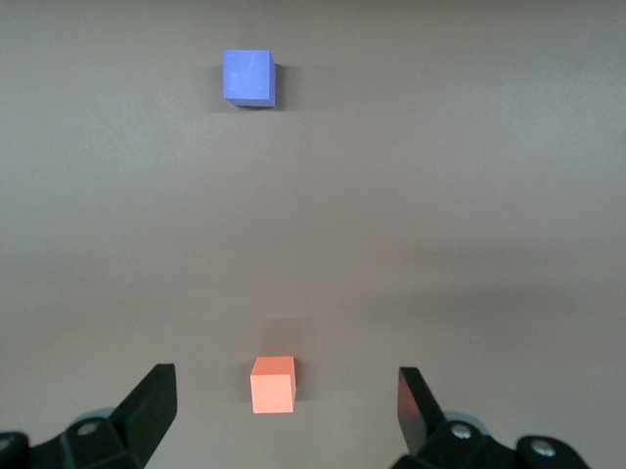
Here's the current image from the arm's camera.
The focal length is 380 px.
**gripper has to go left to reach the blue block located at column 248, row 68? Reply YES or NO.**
YES

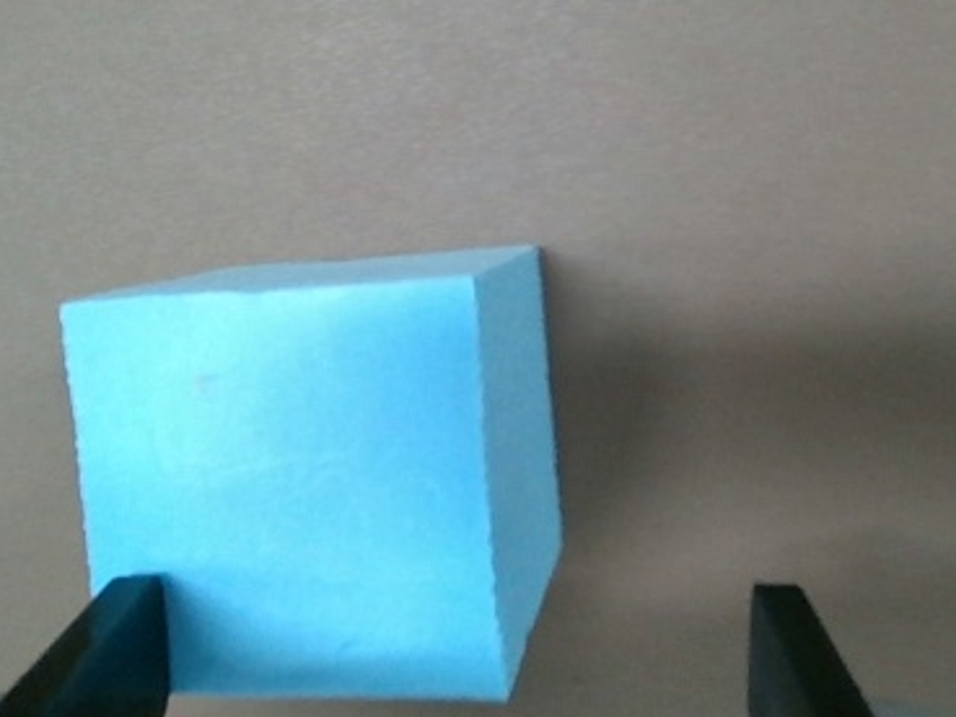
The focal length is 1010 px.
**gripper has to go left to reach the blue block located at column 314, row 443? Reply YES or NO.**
YES

